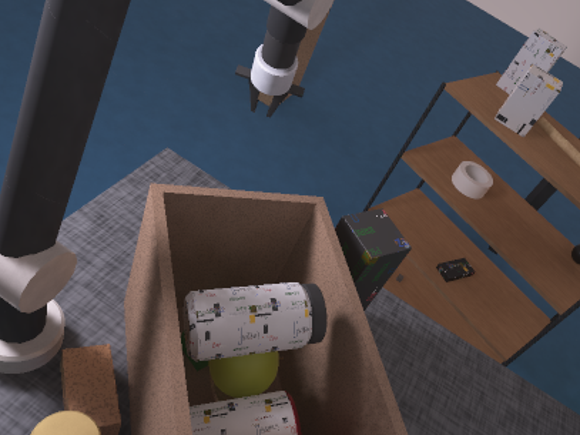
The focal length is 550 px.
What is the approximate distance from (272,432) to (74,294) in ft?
1.130

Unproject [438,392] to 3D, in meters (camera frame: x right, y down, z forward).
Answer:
(0.219, 0.258, 0.797)

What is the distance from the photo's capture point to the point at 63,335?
2.171 ft

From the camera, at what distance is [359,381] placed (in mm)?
539

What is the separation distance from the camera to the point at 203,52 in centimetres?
260.2

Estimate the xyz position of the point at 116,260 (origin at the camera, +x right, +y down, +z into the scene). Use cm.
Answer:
(-23.7, 5.9, 77.3)

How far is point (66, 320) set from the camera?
27.17 inches

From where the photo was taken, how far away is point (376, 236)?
0.666 metres

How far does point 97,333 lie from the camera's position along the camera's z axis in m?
0.692

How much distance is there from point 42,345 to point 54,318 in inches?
1.44

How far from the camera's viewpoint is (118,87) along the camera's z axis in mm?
2222

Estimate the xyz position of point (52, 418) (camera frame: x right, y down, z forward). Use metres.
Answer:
(-0.213, 0.181, 0.507)

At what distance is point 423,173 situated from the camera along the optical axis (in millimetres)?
1601

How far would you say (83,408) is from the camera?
1.919ft

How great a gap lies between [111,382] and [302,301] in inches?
9.61
